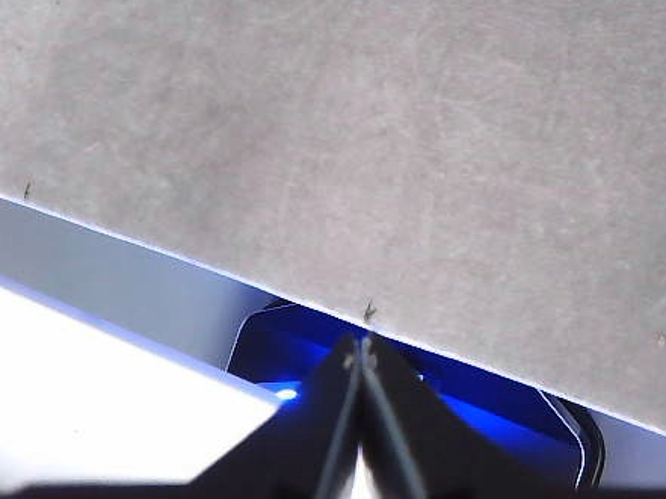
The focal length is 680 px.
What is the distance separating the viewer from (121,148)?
0.379 metres

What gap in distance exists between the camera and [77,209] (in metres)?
0.386

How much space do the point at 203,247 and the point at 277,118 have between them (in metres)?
0.077

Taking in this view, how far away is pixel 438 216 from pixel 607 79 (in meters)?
0.095

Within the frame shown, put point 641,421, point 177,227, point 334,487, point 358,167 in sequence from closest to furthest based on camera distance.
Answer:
point 334,487, point 641,421, point 358,167, point 177,227

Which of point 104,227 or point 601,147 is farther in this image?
point 104,227

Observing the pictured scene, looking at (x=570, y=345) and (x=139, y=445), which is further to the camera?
(x=139, y=445)

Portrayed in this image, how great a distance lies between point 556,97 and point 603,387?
0.127 meters

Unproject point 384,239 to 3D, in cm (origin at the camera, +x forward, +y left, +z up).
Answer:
(32.3, -2.4, 0.5)

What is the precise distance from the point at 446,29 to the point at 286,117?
90mm

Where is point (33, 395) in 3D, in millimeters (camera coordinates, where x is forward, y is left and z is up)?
(390, 165, -80)

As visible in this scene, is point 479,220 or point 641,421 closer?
point 641,421

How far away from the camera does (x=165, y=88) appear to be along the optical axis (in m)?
0.371

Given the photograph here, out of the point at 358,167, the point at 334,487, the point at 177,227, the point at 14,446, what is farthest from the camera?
the point at 14,446

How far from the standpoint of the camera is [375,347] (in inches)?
4.82

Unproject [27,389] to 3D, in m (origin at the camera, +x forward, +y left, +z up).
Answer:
(0.392, 0.169, -0.077)

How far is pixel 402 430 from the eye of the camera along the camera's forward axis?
0.093 m

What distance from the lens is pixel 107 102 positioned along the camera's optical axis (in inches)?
15.12

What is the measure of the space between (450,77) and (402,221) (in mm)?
71

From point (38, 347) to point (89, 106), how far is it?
13.8 centimetres

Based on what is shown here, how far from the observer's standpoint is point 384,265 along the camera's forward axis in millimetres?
322

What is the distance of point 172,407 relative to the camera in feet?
1.178

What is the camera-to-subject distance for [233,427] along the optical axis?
1.136 ft
